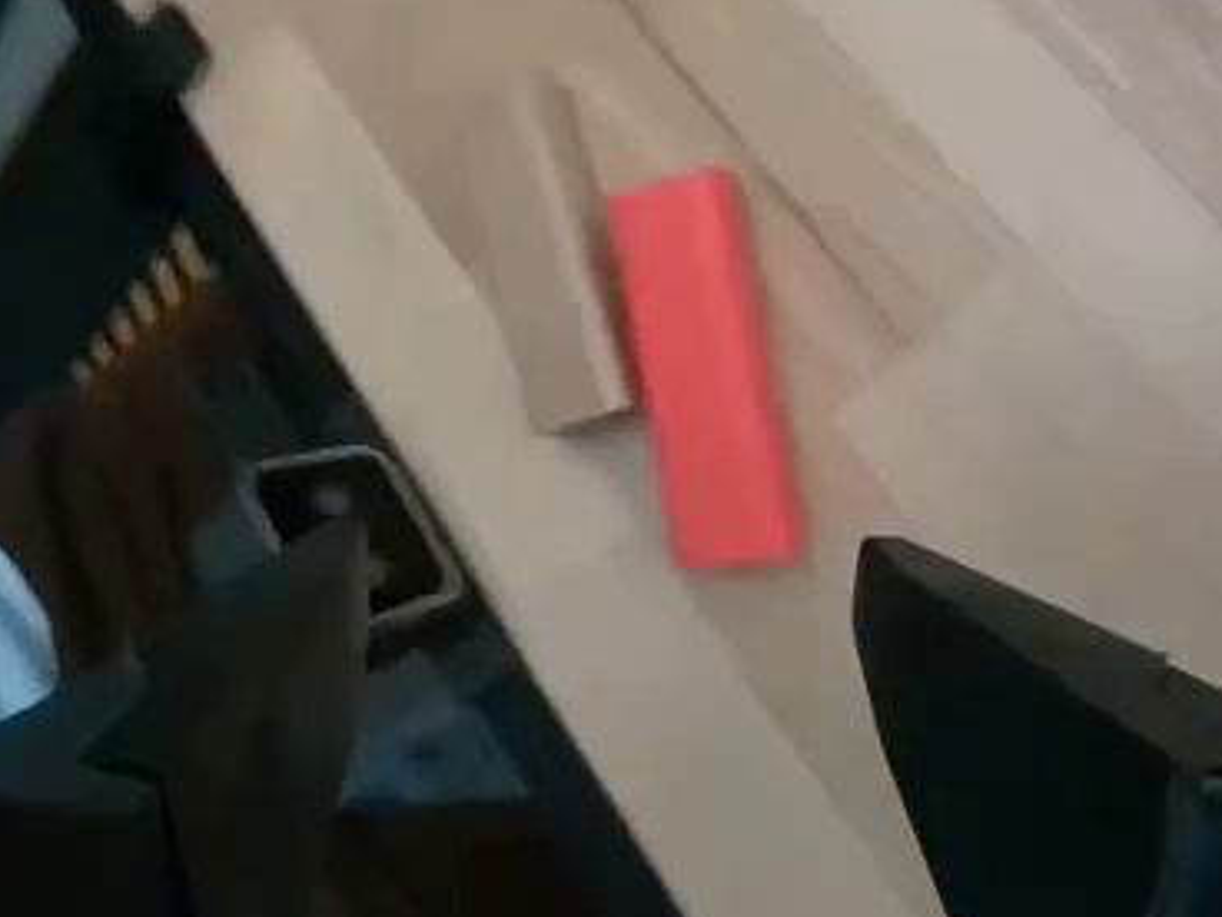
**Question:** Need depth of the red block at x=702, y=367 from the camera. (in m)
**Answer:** Roughly 0.210 m

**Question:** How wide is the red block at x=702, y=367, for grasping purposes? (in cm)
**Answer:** Roughly 2.7 cm

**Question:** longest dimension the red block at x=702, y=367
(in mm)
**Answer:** Roughly 77 mm

